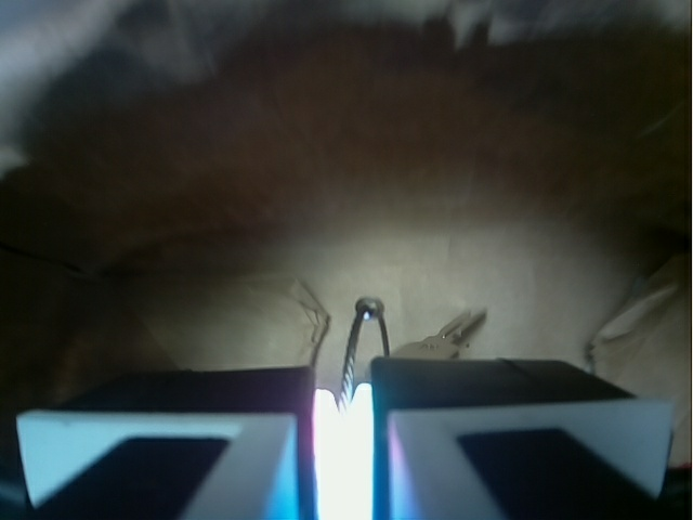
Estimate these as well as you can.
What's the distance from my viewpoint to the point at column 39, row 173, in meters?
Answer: 0.088m
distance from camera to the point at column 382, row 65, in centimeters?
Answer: 9.0cm
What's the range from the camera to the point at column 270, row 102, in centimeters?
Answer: 9.7cm
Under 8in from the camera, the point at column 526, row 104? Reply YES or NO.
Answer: YES
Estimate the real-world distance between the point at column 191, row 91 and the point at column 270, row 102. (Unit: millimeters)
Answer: 21mm
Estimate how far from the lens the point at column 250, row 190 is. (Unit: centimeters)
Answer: 13.0cm
